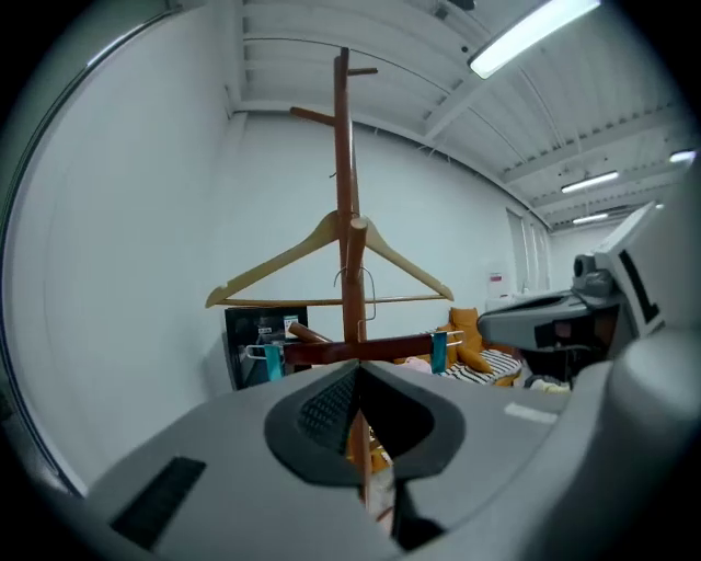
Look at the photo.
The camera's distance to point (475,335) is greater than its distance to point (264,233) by 0.31 metres.
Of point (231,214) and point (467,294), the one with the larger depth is point (467,294).
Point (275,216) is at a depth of 1.10 metres.
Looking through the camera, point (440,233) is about 1.58 metres away.
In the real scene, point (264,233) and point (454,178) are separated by 2.30 metres, point to point.
